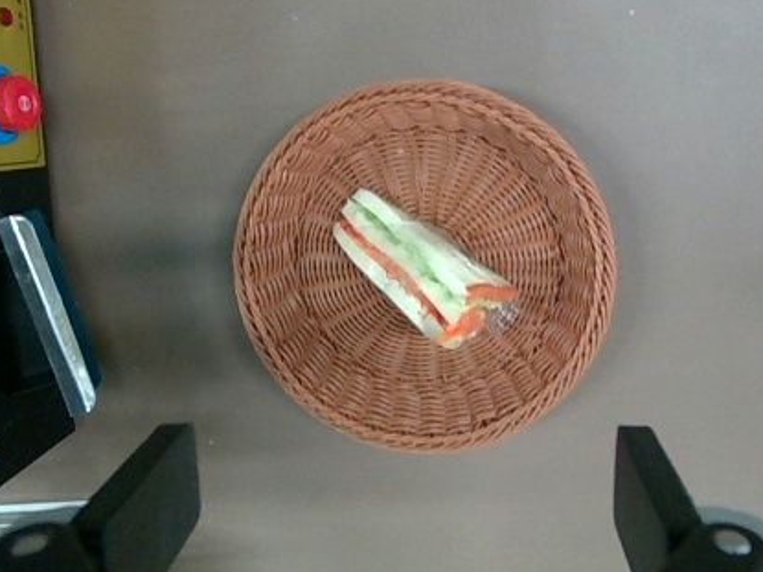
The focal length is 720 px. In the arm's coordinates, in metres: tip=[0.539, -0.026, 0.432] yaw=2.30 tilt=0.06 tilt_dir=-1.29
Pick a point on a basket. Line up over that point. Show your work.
Basket: at (449, 151)
Where the gripper would land: (476, 201)
Error right in the picture ≈ -0.021 m
Error up in the picture ≈ 0.040 m
Picture right, in the arm's axes = (cos(yaw), sin(yaw)) = (cos(2.30), sin(2.30)) = (-0.666, 0.746)
Picture up, in the arm's axes = (-sin(yaw), cos(yaw)) = (-0.746, -0.666)
Move = error right · picture right + error up · picture up = -0.021 · (-0.666, 0.746) + 0.040 · (-0.746, -0.666) = (-0.016, -0.042) m
New position = tip + move = (0.539, -0.026) + (-0.016, -0.042) = (0.523, -0.068) m
Distance to move = √((-0.016)² + (-0.042)²) = 0.045 m
Already lined up (within 0.02 m)? 0.045 ≥ 0.02, so no
